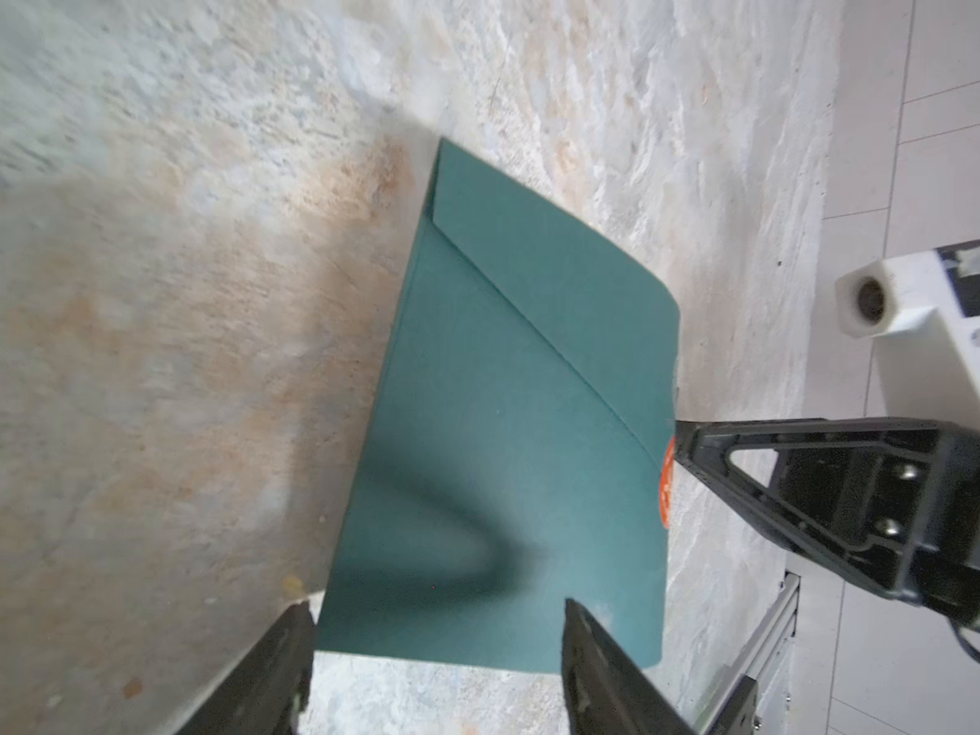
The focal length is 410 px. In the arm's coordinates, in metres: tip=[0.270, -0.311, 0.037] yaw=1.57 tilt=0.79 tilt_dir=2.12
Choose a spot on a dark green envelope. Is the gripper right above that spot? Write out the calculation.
Dark green envelope: pixel (491, 422)
Where the gripper would land: (399, 583)
Gap right in the picture ≈ 0.027 m
Gap up in the picture ≈ 0.037 m
Picture right, in the arm's axes = (cos(yaw), sin(yaw)) = (cos(1.57), sin(1.57)) = (0.001, 1.000)
Picture up, in the arm's axes = (-sin(yaw), cos(yaw)) = (-1.000, 0.001)
Move = gap right · picture right + gap up · picture up = 0.027 · (0.001, 1.000) + 0.037 · (-1.000, 0.001) = (-0.037, 0.027) m
Goal = tip + move = (0.270, -0.311) + (-0.037, 0.027) = (0.233, -0.284) m
Length of the move = √((-0.037)² + 0.027²) = 0.046 m
Lined up (within 0.02 m)? 0.046 ≥ 0.02, so no
